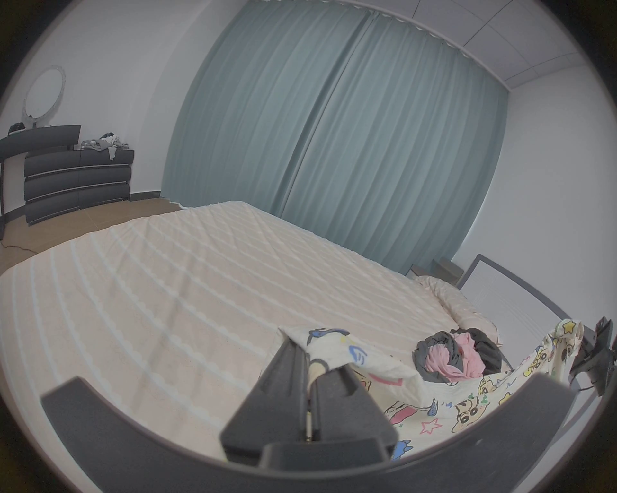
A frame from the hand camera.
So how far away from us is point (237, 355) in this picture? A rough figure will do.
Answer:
26 cm.
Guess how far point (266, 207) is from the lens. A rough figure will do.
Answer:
145 cm.
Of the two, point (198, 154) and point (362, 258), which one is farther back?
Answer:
Point (198, 154).
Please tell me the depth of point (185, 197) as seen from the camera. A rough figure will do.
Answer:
156 cm.
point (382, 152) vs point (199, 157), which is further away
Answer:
Point (199, 157).
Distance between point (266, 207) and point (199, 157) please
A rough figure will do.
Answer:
93 cm.
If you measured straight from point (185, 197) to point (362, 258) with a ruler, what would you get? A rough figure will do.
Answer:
190 cm.
